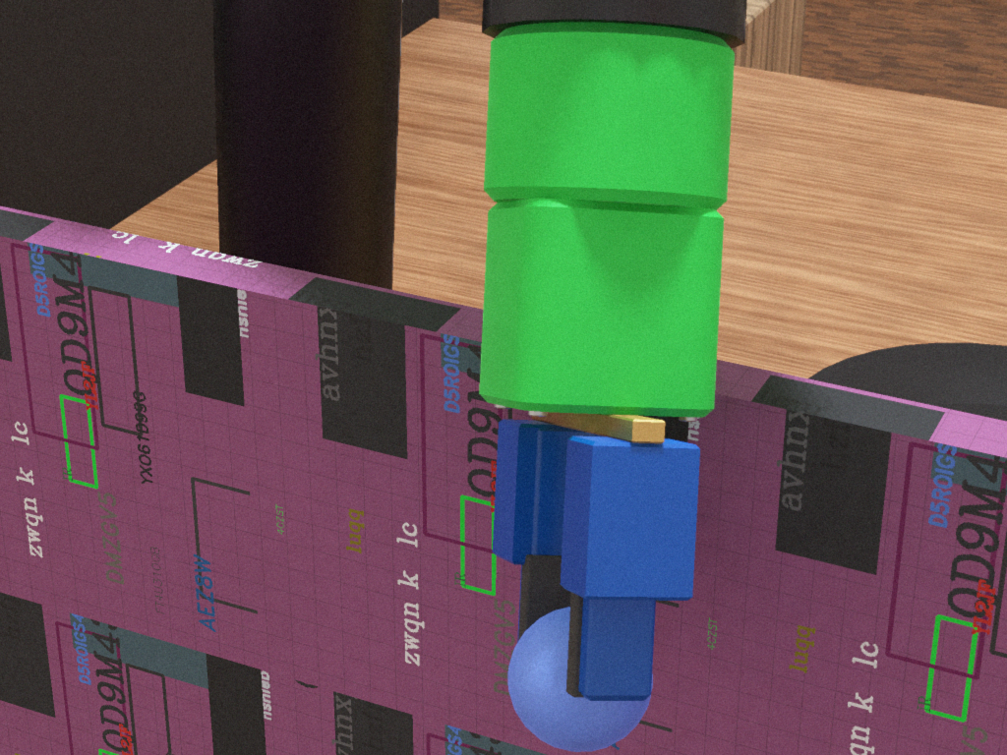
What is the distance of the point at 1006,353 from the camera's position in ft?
4.267

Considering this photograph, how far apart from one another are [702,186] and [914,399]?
0.749 meters

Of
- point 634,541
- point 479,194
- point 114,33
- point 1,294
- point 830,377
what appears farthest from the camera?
point 479,194

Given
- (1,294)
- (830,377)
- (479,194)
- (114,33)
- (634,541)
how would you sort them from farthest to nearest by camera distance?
1. (479,194)
2. (114,33)
3. (830,377)
4. (1,294)
5. (634,541)

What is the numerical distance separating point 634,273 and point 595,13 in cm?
6.8

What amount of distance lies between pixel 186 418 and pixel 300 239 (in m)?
0.138

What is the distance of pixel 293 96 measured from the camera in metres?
0.771

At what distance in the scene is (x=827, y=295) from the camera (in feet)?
4.625

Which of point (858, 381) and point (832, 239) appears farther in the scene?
point (832, 239)

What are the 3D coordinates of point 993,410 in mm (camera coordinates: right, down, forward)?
(296, 20, 1263)

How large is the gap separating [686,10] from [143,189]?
3.398 ft

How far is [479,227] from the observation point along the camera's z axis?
4.934ft

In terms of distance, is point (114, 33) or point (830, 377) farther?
point (114, 33)

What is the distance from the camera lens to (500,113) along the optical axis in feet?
1.827

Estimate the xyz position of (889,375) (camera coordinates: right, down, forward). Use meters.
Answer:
(0.236, -0.002, 1.283)

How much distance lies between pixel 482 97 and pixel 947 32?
8.803ft

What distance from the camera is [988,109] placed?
5.621 feet

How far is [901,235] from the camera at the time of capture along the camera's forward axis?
58.87 inches

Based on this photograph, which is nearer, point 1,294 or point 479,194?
point 1,294

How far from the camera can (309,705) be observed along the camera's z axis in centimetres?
72.7

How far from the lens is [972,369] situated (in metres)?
1.291

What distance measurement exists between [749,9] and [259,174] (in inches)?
93.73

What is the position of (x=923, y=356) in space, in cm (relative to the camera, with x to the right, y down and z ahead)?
(26.1, -1.3, 129.9)
